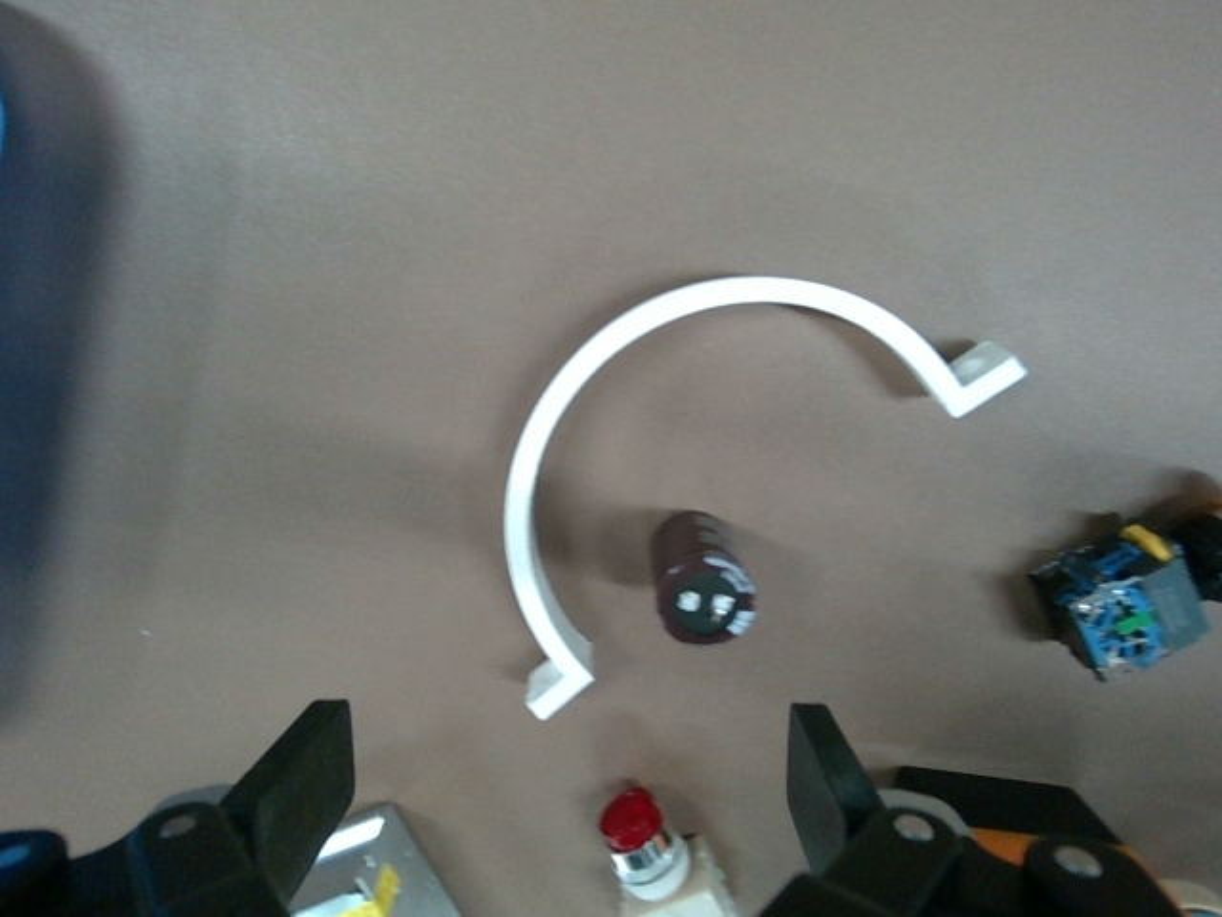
<question>Viewing this photo the right way up, on which side of the white curved clip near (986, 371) does the capacitor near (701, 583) appear: left or right?</question>
<answer>left</answer>
<question>To put a marker next to the white curved clip on the side farthest from the capacitor, should it go on the right or left of the white curved clip in the photo?</question>
<answer>right</answer>
